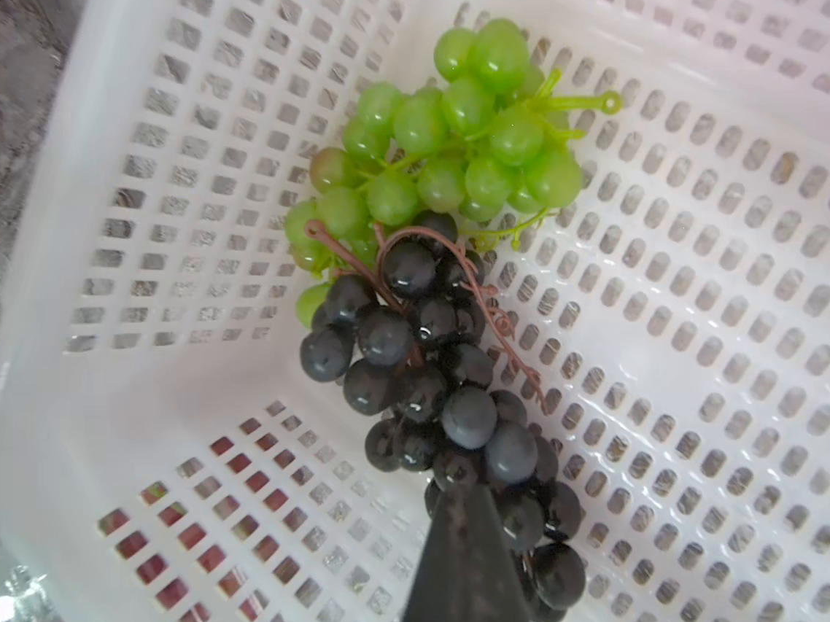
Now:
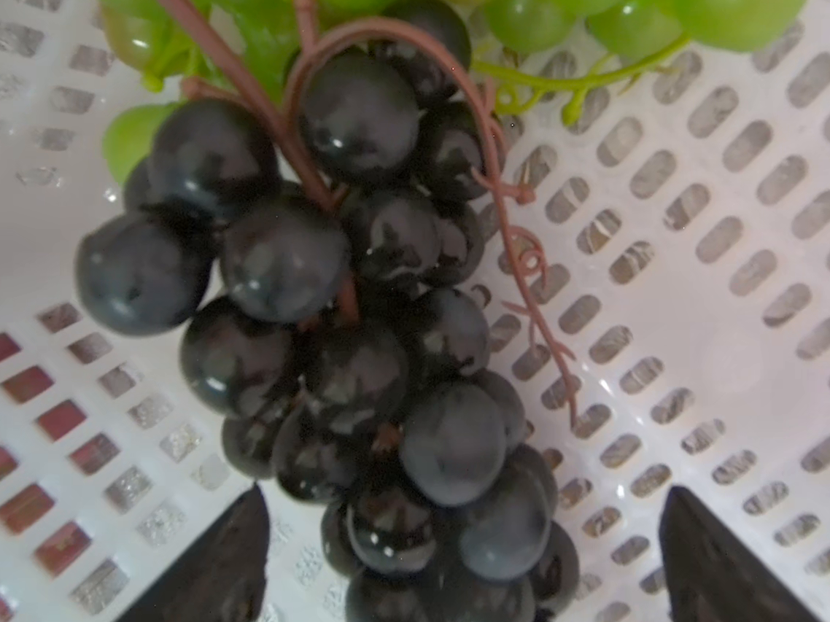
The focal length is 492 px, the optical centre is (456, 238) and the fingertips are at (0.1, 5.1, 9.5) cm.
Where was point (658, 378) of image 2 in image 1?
[603, 379]
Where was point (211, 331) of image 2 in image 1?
[355, 376]
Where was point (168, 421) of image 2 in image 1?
[335, 460]
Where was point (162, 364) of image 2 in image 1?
[327, 425]
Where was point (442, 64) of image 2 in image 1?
[438, 239]
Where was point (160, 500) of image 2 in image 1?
[338, 499]
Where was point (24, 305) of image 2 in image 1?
[260, 403]
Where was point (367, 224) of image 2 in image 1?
[418, 316]
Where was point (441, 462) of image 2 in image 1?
[460, 428]
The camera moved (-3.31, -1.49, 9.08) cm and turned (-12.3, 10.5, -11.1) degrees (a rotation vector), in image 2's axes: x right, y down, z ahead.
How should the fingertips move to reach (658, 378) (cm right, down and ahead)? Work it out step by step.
Same point in image 1: (603, 379)
Lens distortion: small
With the camera's turn undone = (603, 379) rotated by (12.3, -10.5, 11.1) degrees = (488, 283)
Disparity in x = 488 - 658 = -170 px
Pixels from centre = 488 - 456 = 32 px
Depth = (focal length × move right - pixels from centre × move ahead) / disparity = (492 × (-3.31) - 32 × 9.08) / (-170) = (-1628.52 - 290.56) / (-170) = -1919.08 / (-170) = 11.3 cm
Right of the camera ≈ 4.7 cm
Down from the camera ≈ 3.0 cm
From the fingertips = (right, down, depth) - fingertips = (4.7, 3.0, 11.3) - (0.1, 5.1, 9.5) = (4.6, -2.1, 1.8) cm
If I closed now, would that point be between the fingertips? no
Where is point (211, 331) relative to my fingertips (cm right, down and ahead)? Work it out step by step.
Same point in image 1: (355, 376)
Lens distortion: small, but non-square pixels can throw off triangulation
Depth ≈ 7.7 cm
Right of the camera = (x - centre x) × depth / focal length = (211 - 456) × 7.7 / 492 = -3.8 cm
Down from the camera = (y - centre y) × depth / focal length = (331 - 238) × 7.7 / 492 = 1.5 cm
From the fingertips = (right, down, depth) - fingertips = (-3.8, 1.5, 7.7) - (0.1, 5.1, 9.5) = (-3.9, -3.6, -1.8) cm
If I closed now, would that point be between the fingertips? no
